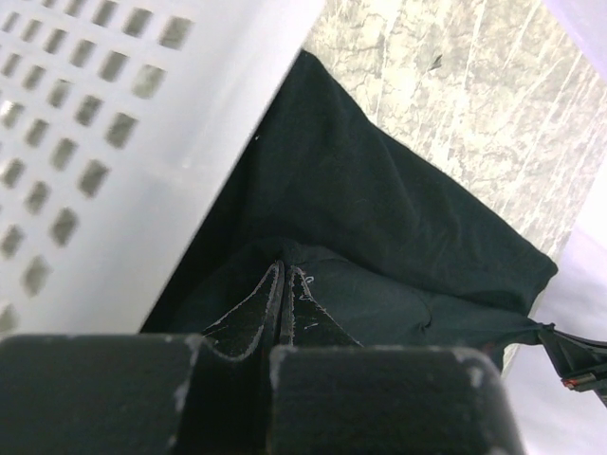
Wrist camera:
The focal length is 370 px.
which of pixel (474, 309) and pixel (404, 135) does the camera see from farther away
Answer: pixel (474, 309)
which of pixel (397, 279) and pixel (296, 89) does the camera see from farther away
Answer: pixel (397, 279)
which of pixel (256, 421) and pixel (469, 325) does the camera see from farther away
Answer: pixel (469, 325)
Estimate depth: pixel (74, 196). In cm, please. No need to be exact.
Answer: approx. 7 cm
